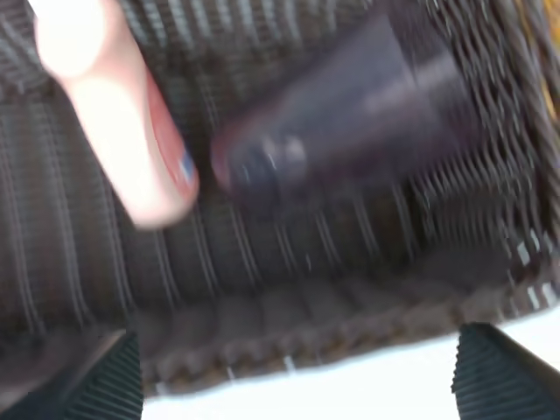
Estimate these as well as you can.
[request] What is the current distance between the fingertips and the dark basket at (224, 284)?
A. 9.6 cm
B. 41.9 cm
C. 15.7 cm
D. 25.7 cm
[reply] C
